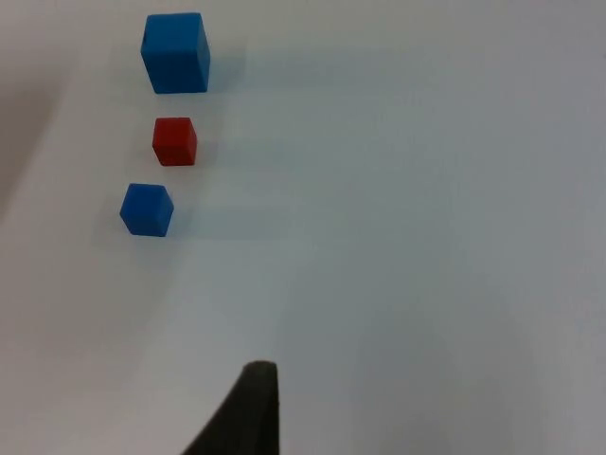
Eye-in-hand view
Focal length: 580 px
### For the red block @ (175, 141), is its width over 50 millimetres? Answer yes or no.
no

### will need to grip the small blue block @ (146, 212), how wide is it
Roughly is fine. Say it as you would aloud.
forty-two millimetres

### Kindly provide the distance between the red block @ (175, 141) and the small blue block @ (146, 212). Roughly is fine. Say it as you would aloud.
seventy-three millimetres

